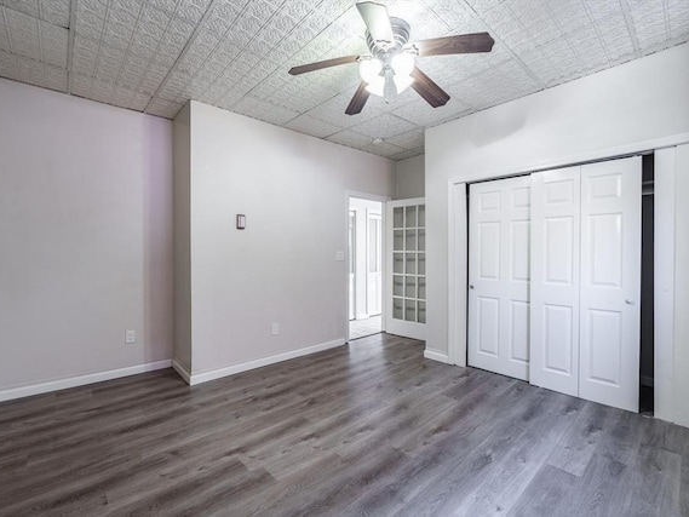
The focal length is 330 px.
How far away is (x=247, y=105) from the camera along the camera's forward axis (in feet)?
10.9

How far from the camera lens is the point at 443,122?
12.2 ft

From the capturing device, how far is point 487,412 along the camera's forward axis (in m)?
2.63

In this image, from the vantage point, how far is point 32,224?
9.46 ft

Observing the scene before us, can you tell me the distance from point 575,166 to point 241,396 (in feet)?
11.6

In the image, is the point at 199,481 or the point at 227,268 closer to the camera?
the point at 199,481

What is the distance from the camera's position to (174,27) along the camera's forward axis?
2.17m

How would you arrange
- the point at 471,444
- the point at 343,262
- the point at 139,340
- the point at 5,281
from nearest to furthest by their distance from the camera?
the point at 471,444, the point at 5,281, the point at 139,340, the point at 343,262

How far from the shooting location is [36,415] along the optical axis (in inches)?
100

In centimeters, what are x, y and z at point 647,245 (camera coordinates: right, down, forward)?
(257, -11, 284)

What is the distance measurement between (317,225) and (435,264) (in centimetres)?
153

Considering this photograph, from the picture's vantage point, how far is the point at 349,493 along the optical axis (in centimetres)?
176

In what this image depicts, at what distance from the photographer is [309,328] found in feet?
13.6

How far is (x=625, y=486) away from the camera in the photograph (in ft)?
5.94

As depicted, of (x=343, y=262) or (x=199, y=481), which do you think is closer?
(x=199, y=481)

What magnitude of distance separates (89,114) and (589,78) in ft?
14.7

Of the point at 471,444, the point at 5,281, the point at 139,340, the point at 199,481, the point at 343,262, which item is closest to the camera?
the point at 199,481

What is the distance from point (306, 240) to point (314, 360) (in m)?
1.45

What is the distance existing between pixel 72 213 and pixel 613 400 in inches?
196

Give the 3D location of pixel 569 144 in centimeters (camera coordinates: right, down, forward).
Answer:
(194, -98, 286)

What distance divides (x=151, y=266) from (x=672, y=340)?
4.58 metres

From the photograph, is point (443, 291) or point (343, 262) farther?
point (343, 262)

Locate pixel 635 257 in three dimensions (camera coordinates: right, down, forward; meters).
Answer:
(2.27, -0.01, 2.61)
